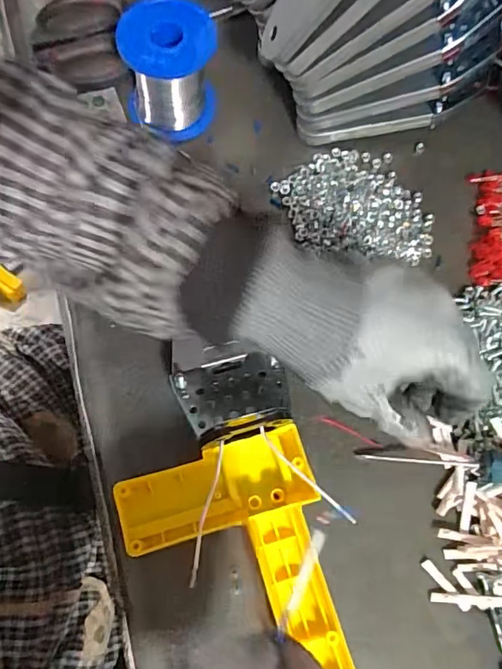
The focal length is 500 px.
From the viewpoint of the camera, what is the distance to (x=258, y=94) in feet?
1.37

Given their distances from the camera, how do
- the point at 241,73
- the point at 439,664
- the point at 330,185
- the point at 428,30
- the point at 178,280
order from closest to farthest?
the point at 178,280
the point at 439,664
the point at 428,30
the point at 330,185
the point at 241,73

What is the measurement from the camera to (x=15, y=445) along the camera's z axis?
390 mm

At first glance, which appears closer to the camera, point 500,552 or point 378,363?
point 378,363

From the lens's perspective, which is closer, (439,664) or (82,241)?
(82,241)

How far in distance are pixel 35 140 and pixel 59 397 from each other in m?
0.29

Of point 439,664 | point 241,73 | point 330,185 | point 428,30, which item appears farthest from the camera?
point 241,73

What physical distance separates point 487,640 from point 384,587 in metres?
0.07

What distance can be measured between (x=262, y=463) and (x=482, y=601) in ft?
0.51

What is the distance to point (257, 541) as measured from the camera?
284 millimetres

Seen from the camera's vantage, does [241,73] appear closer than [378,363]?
No

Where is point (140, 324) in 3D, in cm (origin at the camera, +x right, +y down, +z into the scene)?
(-5.8, -0.4, 25.8)

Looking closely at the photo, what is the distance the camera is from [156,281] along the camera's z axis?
0.743 ft

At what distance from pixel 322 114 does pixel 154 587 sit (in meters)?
0.34

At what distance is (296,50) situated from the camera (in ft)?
1.08

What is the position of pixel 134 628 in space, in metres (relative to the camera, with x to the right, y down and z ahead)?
(-0.070, 0.177, 0.283)

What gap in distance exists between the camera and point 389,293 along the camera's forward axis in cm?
24.3

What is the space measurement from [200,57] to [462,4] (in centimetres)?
15.8

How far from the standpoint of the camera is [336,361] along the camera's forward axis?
23.6 cm

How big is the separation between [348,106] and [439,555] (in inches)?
12.21

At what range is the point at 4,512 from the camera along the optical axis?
0.34 m

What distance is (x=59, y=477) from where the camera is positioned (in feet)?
1.32

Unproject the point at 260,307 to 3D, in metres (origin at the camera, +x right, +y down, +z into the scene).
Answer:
(0.004, -0.011, 0.232)
